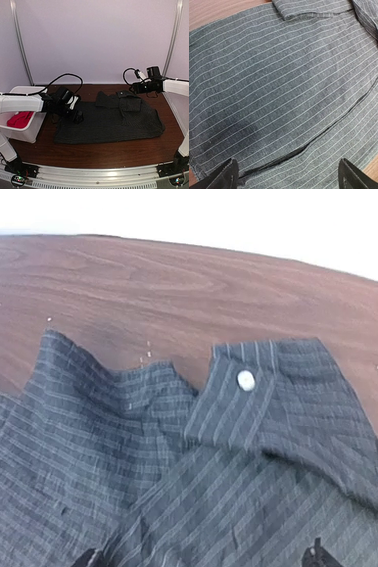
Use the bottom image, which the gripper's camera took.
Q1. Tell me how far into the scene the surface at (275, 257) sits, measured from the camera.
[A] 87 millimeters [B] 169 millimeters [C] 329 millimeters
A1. C

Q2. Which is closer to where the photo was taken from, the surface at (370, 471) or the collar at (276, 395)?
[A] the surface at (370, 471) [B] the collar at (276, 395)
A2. A

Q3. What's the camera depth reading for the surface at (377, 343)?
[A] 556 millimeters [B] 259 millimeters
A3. B

